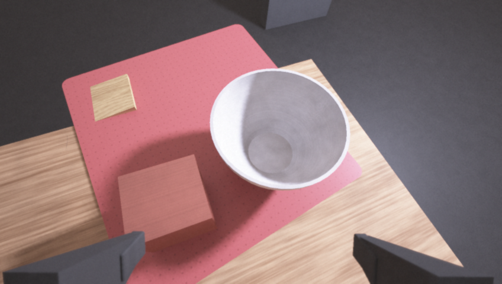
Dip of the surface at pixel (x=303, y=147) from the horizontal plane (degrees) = 53 deg
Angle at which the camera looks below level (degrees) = 62 deg
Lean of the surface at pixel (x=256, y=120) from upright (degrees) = 36 deg
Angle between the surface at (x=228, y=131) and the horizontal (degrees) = 61 deg
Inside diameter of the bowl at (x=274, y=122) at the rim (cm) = 15.6cm
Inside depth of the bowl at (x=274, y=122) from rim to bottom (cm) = 8.6cm
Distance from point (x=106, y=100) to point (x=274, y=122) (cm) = 27.0cm
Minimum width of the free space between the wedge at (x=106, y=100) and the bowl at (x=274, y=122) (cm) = 15.5cm
